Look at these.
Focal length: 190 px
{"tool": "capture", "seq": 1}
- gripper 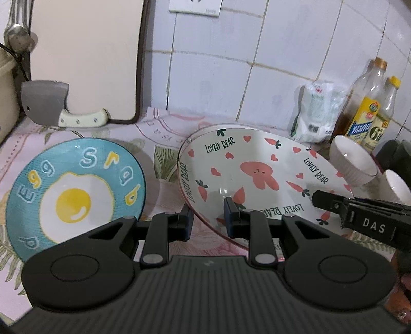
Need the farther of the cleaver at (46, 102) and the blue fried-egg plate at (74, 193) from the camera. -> cleaver
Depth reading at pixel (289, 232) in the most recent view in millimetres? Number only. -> 79
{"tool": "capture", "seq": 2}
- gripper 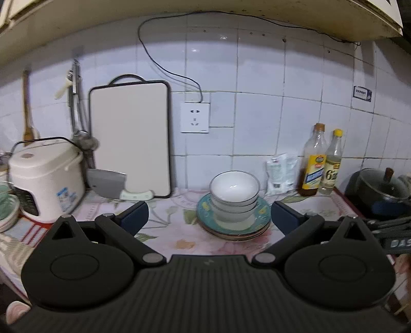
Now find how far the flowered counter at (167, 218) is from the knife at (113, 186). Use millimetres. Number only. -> 221
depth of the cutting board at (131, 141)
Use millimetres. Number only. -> 557
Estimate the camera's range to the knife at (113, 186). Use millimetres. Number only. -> 579
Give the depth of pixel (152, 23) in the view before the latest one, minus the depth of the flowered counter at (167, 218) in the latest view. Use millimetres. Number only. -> -255
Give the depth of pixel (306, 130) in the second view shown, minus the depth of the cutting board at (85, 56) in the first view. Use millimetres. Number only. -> 343
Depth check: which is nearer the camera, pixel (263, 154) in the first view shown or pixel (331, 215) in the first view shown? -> pixel (331, 215) in the first view shown
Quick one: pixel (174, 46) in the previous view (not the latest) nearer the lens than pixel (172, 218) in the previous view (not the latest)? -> no
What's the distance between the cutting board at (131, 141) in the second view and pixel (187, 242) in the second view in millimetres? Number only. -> 340
